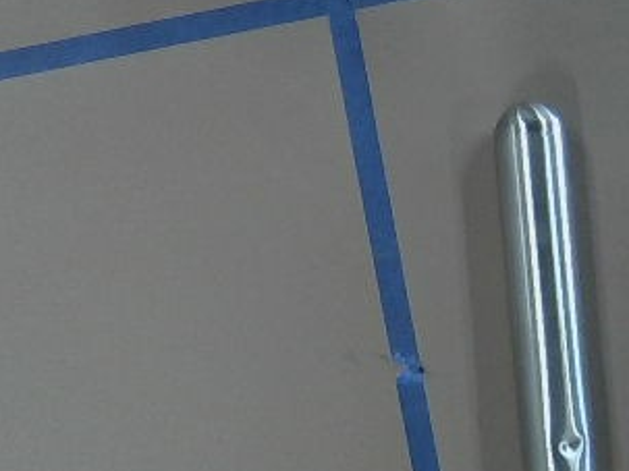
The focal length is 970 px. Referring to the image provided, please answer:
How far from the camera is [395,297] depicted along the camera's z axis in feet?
1.157

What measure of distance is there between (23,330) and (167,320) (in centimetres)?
5.3

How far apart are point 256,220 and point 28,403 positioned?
0.108 metres

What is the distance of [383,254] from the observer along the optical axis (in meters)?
0.353

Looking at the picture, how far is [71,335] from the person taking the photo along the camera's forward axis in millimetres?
349

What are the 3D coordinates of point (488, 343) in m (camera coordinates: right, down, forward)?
(0.063, 0.039, 0.353)

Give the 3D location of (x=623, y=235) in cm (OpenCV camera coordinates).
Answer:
(11.1, 0.0, 35.6)

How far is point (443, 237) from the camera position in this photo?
35.4 centimetres

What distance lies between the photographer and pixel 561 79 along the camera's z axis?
0.357 meters

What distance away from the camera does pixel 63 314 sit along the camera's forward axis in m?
0.349

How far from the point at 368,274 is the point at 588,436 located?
9.6 cm

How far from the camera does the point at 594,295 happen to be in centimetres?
35.5

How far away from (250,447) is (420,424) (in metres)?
0.063

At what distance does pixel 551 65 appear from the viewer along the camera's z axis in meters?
0.357

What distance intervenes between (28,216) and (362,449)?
14.9 centimetres

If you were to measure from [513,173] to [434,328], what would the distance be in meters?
0.062

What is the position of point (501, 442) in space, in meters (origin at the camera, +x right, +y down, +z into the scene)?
(0.068, 0.076, 0.352)

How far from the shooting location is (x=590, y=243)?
356 mm
